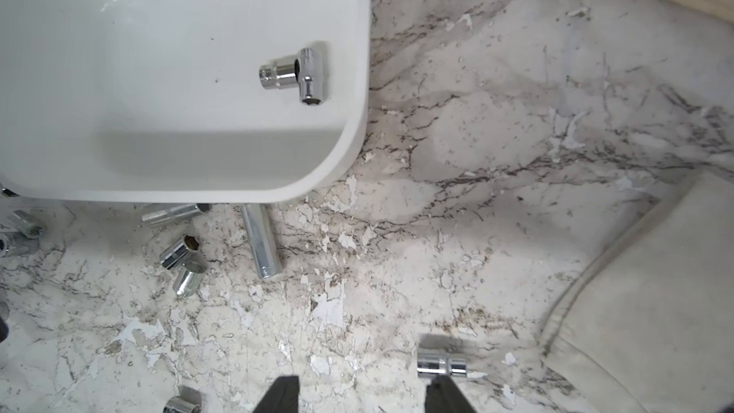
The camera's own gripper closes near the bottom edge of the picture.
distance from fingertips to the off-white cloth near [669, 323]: 18.3 centimeters
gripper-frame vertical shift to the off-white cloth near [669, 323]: down: 3.1 centimeters
